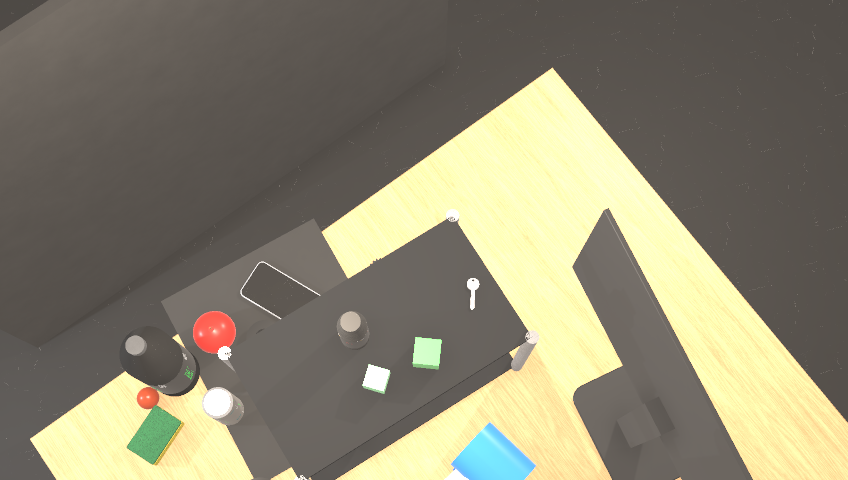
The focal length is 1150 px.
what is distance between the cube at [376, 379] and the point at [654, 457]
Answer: 0.60 m
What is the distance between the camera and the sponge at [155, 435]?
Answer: 2.04 m
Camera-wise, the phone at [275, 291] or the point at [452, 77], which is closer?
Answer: The phone at [275, 291]
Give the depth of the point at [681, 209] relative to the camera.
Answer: 2.84 m
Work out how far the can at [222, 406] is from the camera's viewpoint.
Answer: 1.95 m
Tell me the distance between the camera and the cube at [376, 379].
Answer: 1.75 m
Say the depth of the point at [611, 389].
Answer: 2.09 m
